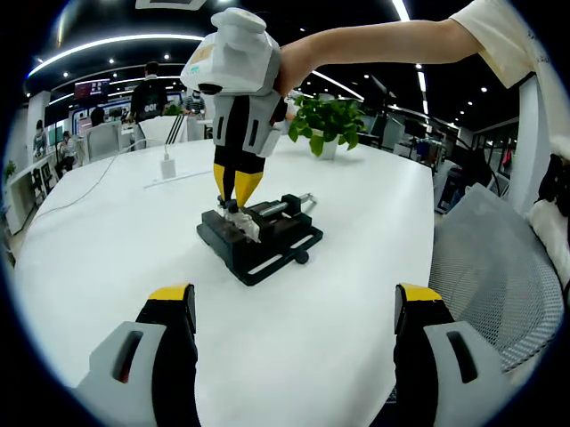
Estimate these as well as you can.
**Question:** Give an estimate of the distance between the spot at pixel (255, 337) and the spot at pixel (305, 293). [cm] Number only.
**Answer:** 7.6

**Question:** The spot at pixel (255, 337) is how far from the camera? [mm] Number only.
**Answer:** 138

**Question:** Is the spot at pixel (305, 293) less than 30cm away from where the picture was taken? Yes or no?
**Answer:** yes

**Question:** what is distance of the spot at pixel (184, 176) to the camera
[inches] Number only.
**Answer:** 17.9

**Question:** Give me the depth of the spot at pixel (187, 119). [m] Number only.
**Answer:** 0.996

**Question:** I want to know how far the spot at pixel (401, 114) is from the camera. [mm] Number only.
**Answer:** 4646

